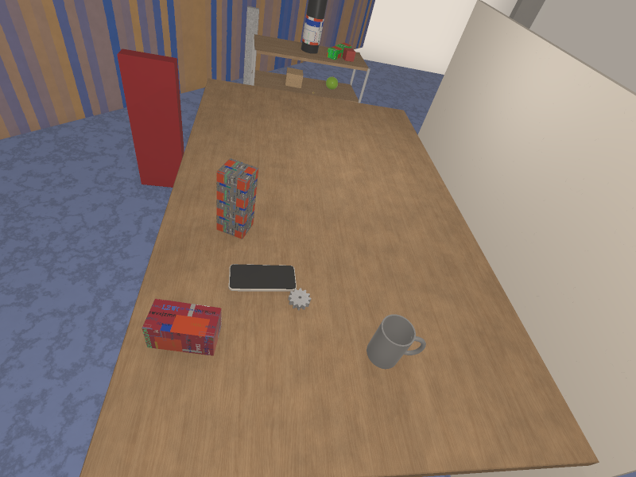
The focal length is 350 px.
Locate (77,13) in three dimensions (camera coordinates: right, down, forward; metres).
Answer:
(-1.476, -1.383, 2.149)

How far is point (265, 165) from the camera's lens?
1.17m

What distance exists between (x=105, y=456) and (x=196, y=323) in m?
0.23

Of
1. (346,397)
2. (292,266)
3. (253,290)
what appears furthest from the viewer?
(292,266)

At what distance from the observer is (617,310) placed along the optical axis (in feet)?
2.65

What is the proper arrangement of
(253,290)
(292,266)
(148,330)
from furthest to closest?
(292,266), (253,290), (148,330)

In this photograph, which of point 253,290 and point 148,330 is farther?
point 253,290

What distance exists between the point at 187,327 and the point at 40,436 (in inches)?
40.60

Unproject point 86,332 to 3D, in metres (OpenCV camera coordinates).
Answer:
(-0.969, 0.394, 1.465)

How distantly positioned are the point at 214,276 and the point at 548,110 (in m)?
1.06

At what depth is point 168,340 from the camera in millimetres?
650

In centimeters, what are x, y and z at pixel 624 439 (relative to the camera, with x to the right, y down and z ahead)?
(67.5, 44.2, 77.2)

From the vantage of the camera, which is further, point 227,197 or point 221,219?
point 221,219

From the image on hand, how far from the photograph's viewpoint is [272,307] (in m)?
0.79

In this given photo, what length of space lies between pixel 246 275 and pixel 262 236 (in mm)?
146

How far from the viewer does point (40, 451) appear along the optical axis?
1163 mm

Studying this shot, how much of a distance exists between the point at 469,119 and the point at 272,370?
125.5 cm

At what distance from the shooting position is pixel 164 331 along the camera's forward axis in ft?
2.06

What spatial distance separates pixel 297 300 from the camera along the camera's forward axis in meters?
0.80

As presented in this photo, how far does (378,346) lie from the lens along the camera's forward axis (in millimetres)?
706

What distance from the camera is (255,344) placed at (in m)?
0.72

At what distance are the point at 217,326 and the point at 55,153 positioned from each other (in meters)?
2.22

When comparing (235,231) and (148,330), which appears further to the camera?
(235,231)
